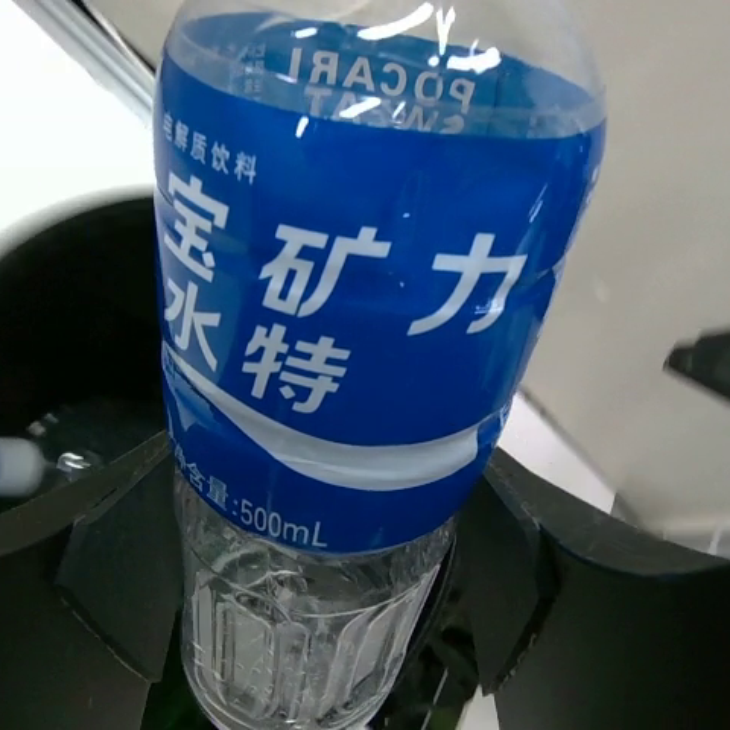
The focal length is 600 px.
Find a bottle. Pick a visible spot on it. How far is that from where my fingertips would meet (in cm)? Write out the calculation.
Where the fingertips would meet: at (324, 438), depth ≈ 14.9 cm
Bottle: at (358, 304), depth ≈ 7.4 cm
Ahead = object depth - fingertip depth = 7.4 - 14.9 = -7.5 cm
Right of the fingertips ≈ 0.7 cm
Down from the fingertips ≈ -2.5 cm
Distance = sqrt(ahead^2 + right^2 + down^2) = sqrt((-7.5)^2 + 0.7^2 + (-2.5)^2) = 7.9 cm
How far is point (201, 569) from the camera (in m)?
0.12
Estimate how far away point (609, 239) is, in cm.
53.0
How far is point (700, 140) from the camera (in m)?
0.43
